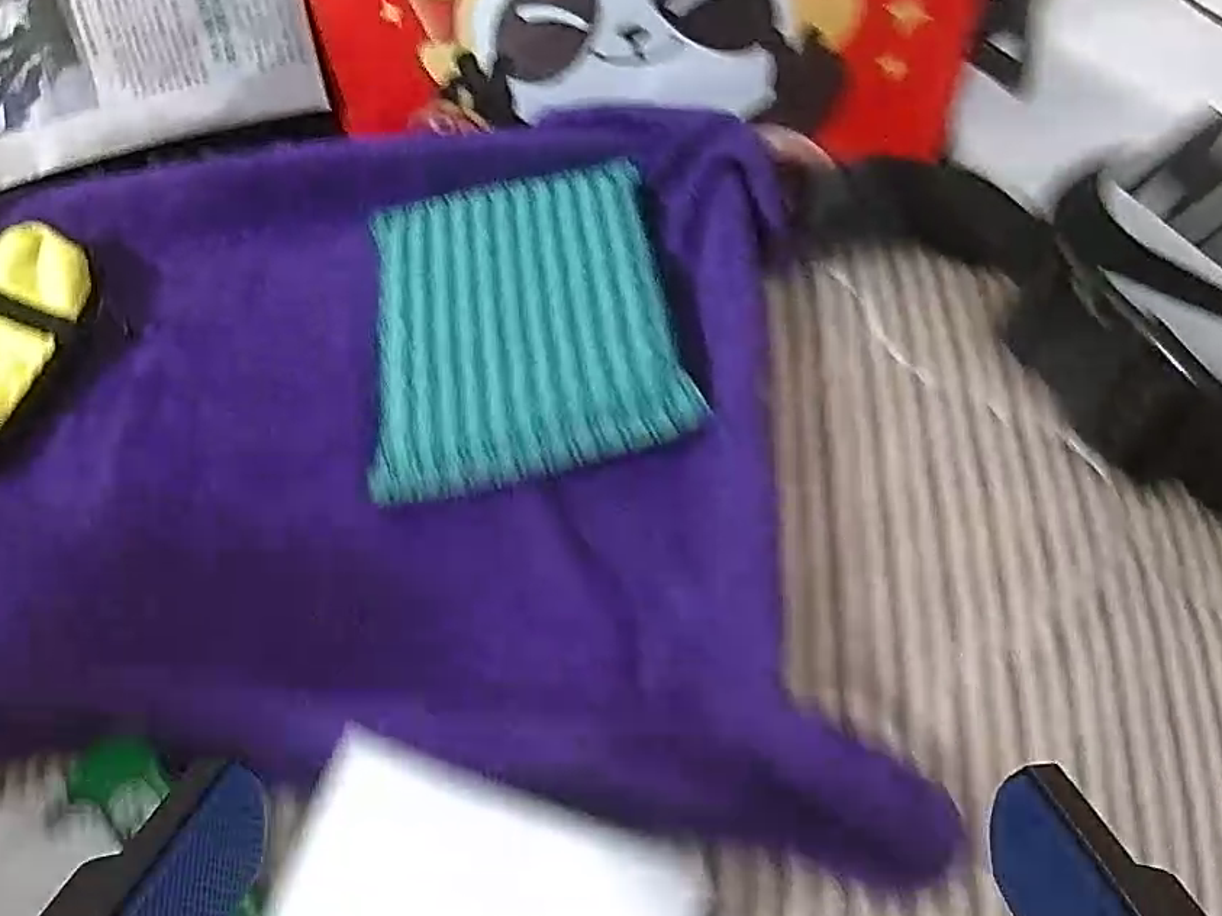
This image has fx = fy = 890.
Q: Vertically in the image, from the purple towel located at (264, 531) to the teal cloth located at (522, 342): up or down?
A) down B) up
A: B
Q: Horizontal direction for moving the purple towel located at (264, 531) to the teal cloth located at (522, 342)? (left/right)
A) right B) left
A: A
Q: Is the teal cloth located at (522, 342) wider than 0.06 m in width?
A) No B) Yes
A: B
